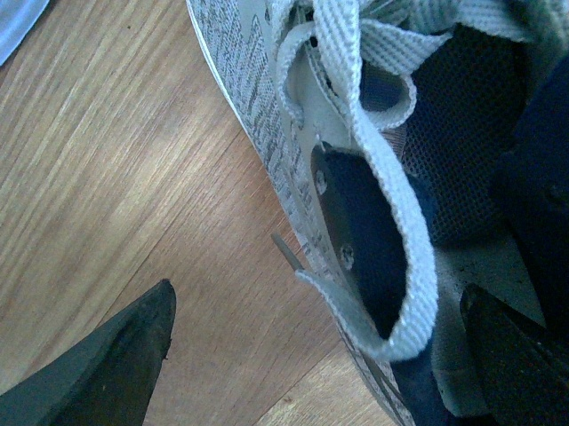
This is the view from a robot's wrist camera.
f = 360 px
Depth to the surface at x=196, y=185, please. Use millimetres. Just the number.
170
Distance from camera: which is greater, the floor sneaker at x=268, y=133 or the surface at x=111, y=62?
surface at x=111, y=62
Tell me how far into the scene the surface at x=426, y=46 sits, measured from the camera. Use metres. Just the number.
0.060
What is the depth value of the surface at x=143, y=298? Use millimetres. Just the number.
86
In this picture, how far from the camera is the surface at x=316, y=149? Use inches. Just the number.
2.5
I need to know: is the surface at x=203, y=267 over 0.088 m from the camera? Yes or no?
Yes.
